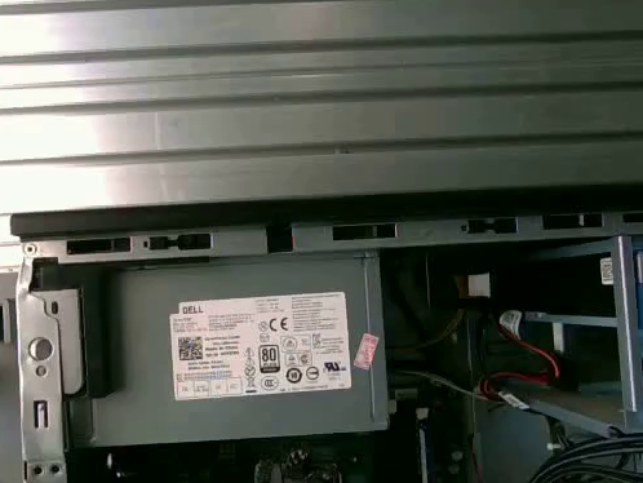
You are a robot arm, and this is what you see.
Measure longest side of the power supply. (in m) Leave out the unit. -> 0.125
Edge to edge, how wide is the power supply, in m? Leave out the unit. -> 0.078
